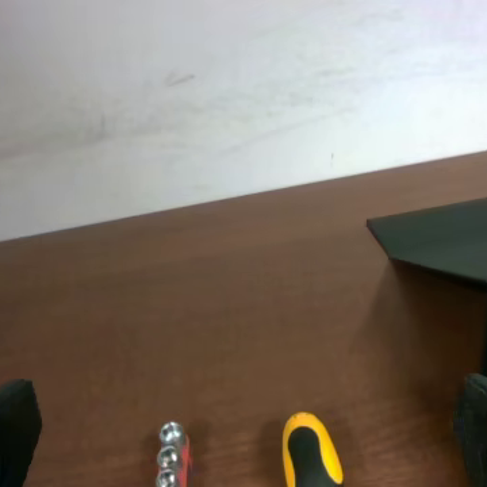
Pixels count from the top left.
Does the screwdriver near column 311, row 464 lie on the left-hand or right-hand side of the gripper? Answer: From what I can see, right.
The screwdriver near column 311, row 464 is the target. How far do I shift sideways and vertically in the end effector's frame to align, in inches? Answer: You'd move 1.3 inches to the right and 5.2 inches down.
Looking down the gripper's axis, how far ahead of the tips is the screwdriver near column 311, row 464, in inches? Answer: Approximately 3.3 inches.
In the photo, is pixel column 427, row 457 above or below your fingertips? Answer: Pixel column 427, row 457 appears below the fingertips in the photo.
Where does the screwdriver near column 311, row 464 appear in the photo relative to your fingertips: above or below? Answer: The screwdriver near column 311, row 464 appears below the fingertips in the photo.
